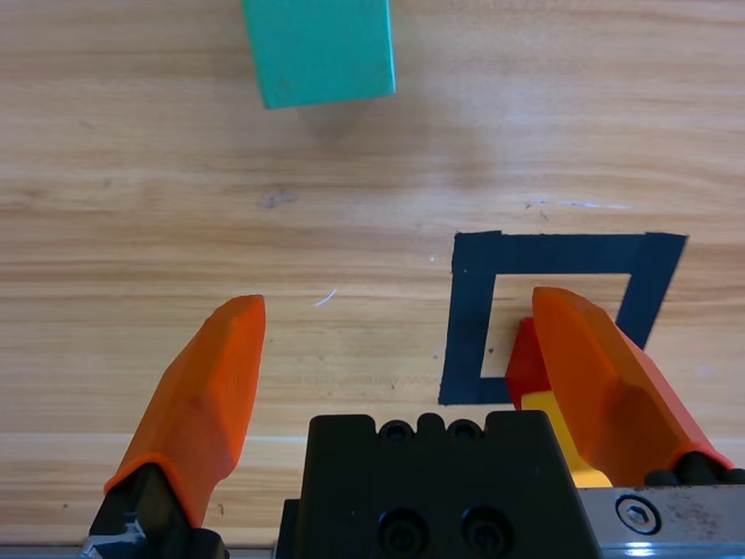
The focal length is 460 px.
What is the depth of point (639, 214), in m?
0.195
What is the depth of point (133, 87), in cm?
17.2
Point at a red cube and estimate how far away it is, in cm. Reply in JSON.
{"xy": [526, 365], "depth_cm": 21.6}
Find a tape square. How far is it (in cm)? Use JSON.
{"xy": [472, 316], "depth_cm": 22.3}
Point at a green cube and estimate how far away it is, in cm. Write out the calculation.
Position in the image: (317, 49)
Edges: (252, 55), (392, 45)
Apparent size = √((392 − 252)² + (55 − 45)²) = 140 px
Real size ≈ 4.0 cm
Depth = focal length × real size / apparent size = 460 × 4.0 / 140 = 13.1 cm
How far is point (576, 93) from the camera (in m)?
0.171
